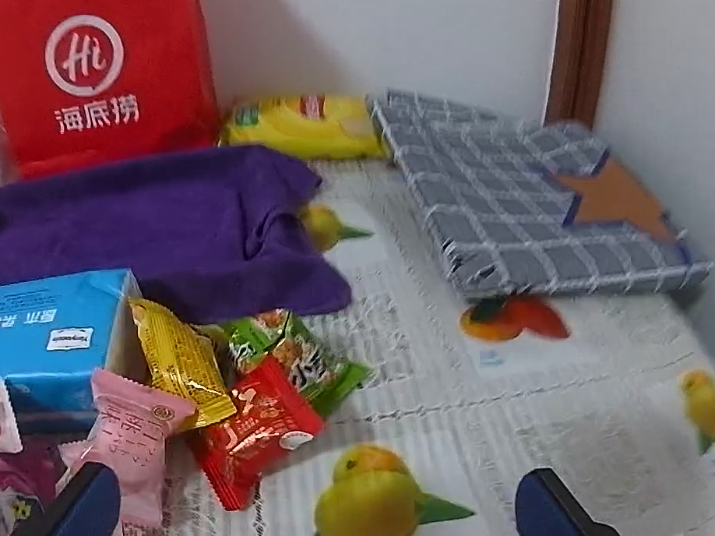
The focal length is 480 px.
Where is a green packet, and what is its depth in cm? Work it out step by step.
Pixel: (317, 375)
Endpoints: (236, 320), (344, 398)
Span in the image = sqrt((344 - 236)^2 + (398 - 320)^2) = 133 px
Physical span ≈ 7.4 cm
Depth = focal length * physical span / span in the image = 480 * 7.4 / 133 = 26.7 cm
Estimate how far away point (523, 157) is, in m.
0.46
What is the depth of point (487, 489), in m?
0.23
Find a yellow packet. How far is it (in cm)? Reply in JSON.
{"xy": [183, 368], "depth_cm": 23.3}
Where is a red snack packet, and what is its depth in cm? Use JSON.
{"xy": [274, 421], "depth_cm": 22.1}
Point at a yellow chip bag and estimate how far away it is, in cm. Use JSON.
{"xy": [296, 125], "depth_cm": 46.7}
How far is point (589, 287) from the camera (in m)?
0.32
